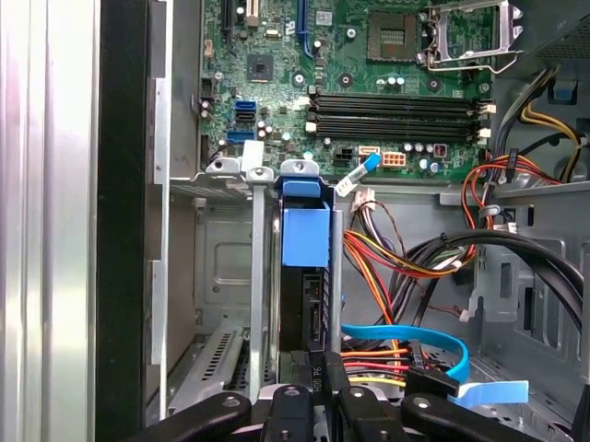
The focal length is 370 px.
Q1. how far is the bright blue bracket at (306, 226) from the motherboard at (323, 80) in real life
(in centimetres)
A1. Approximately 18.5 cm.

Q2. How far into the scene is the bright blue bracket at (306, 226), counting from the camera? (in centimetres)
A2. Approximately 16.6 cm.

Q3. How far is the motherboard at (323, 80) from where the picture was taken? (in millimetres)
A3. Approximately 304 mm.

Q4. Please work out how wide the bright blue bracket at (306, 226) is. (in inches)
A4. Approximately 0.8 in.

